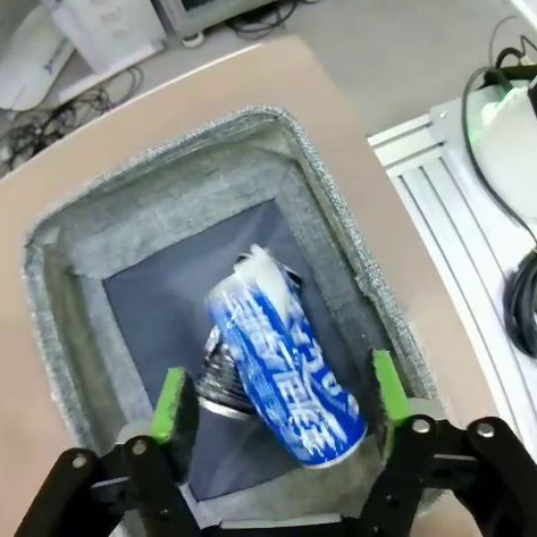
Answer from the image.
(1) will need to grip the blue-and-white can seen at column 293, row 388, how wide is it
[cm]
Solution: 5.2 centimetres
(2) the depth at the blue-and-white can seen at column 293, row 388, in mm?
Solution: 242 millimetres
